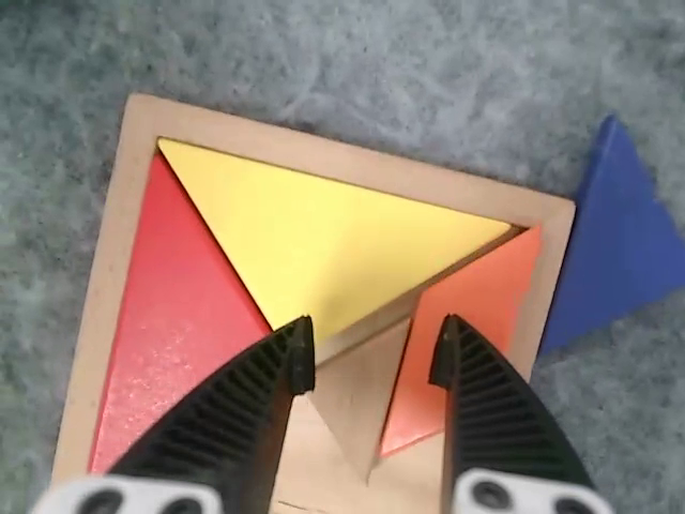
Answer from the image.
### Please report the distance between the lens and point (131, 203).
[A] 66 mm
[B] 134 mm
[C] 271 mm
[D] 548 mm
B

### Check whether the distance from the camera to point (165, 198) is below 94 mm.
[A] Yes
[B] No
B

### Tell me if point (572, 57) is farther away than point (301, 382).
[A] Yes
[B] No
A

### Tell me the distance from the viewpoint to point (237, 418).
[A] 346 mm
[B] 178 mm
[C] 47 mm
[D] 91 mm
D

